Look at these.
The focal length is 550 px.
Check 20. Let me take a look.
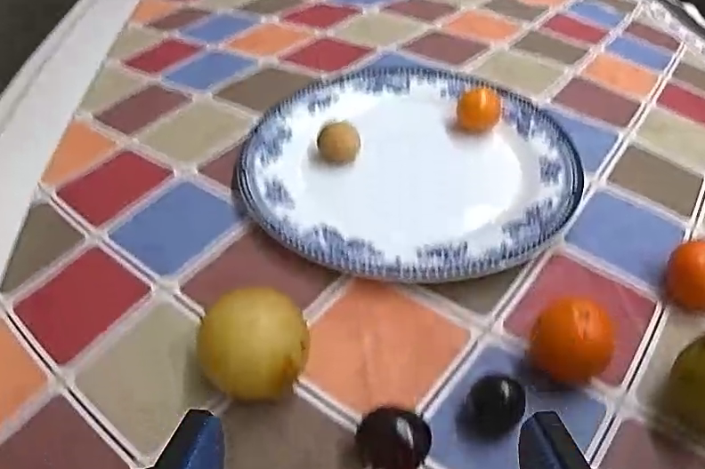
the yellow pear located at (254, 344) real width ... 47 millimeters
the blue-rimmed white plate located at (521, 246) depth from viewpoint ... 283 millimeters
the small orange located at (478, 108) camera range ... 354 millimeters
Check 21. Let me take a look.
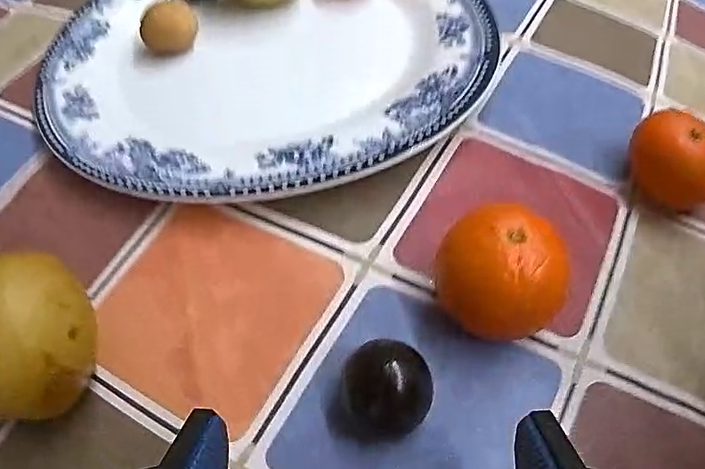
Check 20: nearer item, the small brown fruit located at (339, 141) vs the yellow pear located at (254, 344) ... The yellow pear
